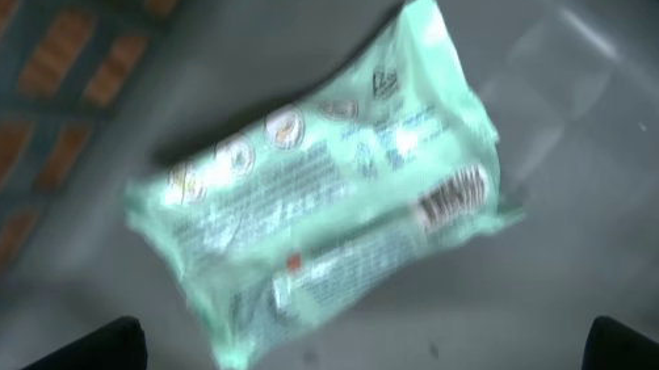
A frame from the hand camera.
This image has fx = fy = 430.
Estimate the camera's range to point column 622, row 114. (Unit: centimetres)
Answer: about 14.6cm
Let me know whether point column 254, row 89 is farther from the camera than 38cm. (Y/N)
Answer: N
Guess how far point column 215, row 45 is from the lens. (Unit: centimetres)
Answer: about 15.8cm
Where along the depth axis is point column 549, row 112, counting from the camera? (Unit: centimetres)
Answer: about 15.0cm
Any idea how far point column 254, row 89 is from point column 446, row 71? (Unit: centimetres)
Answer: about 7.0cm
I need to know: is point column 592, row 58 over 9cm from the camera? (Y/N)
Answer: Y
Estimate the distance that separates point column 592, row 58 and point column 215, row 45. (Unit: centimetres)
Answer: about 13.5cm
